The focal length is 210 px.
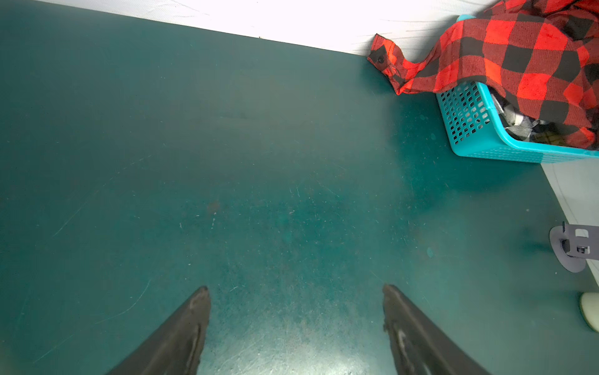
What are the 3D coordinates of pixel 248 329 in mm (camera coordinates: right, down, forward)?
(-56, 162, 245)

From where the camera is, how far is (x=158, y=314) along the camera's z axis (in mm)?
229

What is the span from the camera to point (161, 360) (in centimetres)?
6.7

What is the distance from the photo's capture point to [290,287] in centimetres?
27.0

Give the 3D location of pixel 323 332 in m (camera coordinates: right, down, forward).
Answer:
(0.034, 0.177, 0.264)

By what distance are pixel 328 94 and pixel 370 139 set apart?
0.109 meters

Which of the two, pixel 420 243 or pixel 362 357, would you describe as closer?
pixel 362 357

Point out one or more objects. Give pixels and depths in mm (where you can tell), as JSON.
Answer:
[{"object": "white cylinder", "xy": [589, 312]}, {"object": "turquoise basket", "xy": [467, 113], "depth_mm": 380}, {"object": "red-and-black checked long sleeve shirt", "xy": [518, 55], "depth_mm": 364}]

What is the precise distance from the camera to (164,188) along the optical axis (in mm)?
269

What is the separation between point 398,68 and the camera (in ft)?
1.414

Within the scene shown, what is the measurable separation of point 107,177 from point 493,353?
583mm

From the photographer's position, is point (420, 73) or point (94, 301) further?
point (420, 73)

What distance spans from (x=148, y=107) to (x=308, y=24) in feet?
0.979

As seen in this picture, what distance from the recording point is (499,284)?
353 mm

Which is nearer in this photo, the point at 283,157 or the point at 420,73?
the point at 283,157

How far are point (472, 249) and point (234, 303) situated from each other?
1.293 feet

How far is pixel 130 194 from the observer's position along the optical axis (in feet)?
0.846

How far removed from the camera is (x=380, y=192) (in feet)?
1.145
